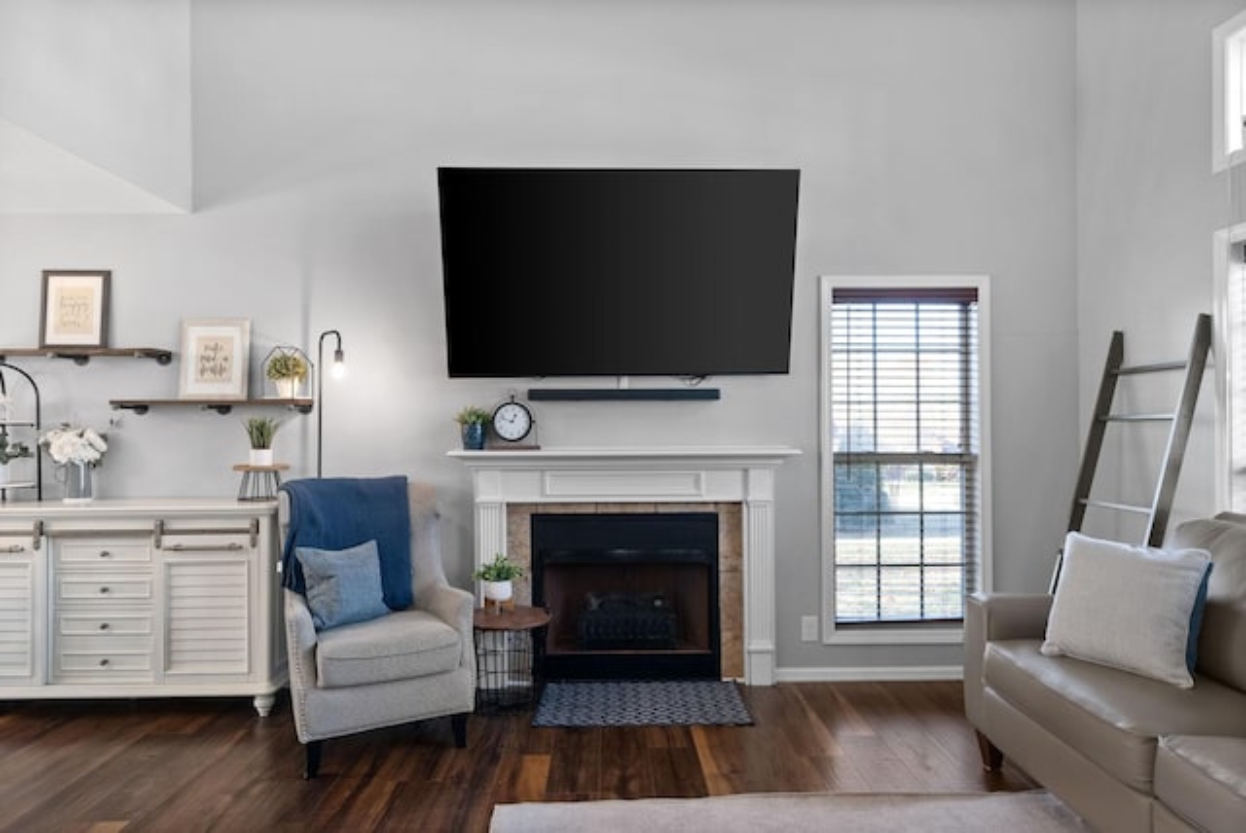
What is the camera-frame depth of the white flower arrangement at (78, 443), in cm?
408.2
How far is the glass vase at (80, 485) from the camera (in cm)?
415.6
